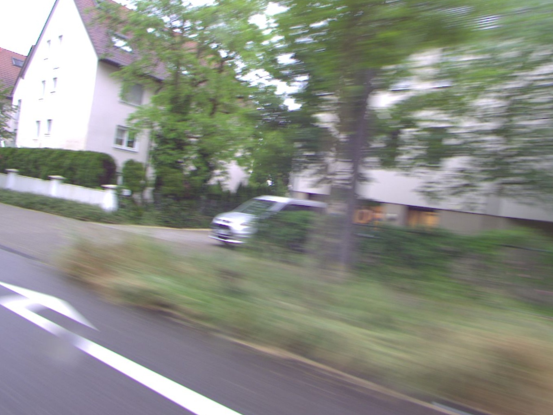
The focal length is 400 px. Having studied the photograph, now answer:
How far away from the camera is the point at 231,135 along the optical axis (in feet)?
57.0

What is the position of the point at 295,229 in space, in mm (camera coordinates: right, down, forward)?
(488, 530, 10086)

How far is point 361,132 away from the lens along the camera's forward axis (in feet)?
27.0

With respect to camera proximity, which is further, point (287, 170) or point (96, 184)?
point (96, 184)

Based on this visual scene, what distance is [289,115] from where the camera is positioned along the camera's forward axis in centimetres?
1026

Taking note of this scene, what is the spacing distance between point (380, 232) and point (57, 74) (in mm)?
25836

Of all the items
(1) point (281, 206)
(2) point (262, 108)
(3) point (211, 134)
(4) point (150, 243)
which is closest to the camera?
(4) point (150, 243)

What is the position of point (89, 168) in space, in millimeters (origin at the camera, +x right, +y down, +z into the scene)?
(-7296, -1463, 16193)

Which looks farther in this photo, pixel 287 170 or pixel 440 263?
pixel 287 170

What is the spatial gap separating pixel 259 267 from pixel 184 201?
455 inches

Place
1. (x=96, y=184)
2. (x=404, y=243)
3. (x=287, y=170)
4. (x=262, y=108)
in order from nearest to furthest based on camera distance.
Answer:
(x=404, y=243), (x=262, y=108), (x=287, y=170), (x=96, y=184)

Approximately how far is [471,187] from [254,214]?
20.6 ft

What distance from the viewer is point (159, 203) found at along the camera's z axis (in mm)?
17149

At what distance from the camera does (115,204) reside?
15.4m

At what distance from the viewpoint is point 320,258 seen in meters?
5.67

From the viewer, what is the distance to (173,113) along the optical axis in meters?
19.0

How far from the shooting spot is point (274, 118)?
410 inches

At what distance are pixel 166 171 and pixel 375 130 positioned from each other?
9.98 metres

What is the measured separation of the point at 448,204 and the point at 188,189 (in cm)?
1078

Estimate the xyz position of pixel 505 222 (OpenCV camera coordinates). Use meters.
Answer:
(7.46, 0.47, 12.61)

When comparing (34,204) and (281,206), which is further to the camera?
(34,204)

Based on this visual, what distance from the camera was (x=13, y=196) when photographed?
1752 centimetres

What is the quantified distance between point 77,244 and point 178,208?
10.7 m
